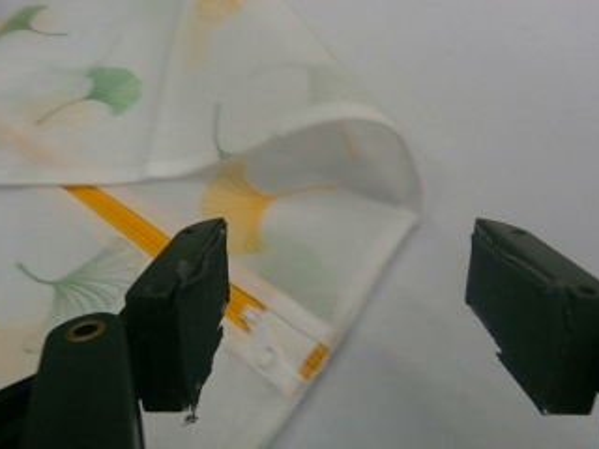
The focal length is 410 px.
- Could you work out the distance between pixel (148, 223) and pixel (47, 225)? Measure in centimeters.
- Roughly 5.1cm in a straight line.
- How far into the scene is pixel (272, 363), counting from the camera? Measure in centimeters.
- Maybe 14.4cm.
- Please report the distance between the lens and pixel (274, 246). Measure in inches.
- Close to 6.8in.
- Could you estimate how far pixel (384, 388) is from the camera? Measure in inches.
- I'd say 5.5in.
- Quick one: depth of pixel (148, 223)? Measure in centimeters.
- 18.8cm from the camera.
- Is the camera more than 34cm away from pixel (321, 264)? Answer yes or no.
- No.
